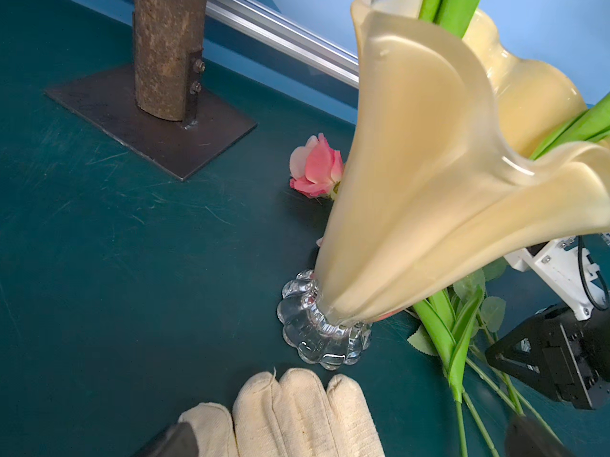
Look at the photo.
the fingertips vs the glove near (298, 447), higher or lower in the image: higher
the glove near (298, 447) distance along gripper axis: 3 inches
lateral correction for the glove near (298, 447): left
